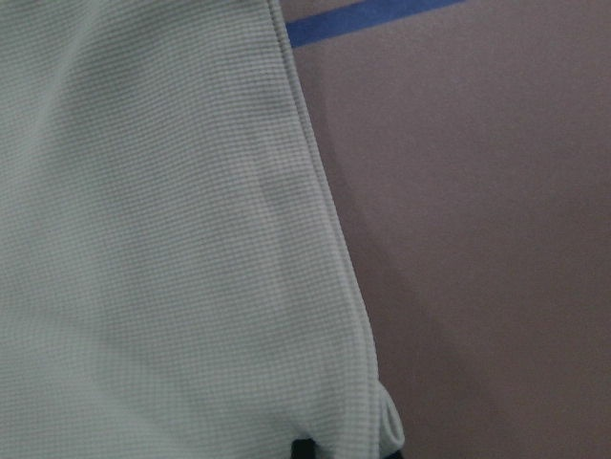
distance camera the spot at x=412, y=393

16.2 centimetres

How far is the spot at x=360, y=338 from me, looking through this camera?

14.9 centimetres

Camera distance of the spot at x=182, y=416?

16.2 centimetres

Depth to the spot at x=358, y=307, please.

15.3 centimetres

camera to the spot at x=269, y=378 distance pls

15.6 centimetres

